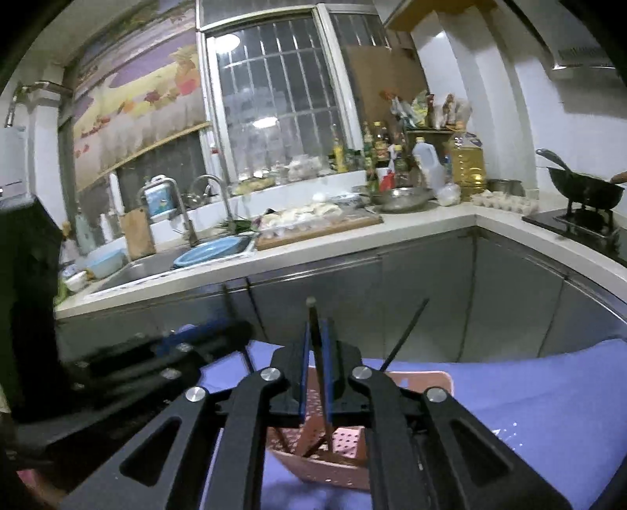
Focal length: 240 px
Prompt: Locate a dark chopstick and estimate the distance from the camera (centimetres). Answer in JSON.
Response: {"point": [313, 334], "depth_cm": 10.9}

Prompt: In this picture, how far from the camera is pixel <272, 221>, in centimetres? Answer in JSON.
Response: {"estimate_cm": 75.3}

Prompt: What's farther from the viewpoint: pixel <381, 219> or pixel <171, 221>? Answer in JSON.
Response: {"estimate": "pixel <171, 221>"}

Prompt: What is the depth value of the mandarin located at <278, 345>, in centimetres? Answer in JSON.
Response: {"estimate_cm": null}

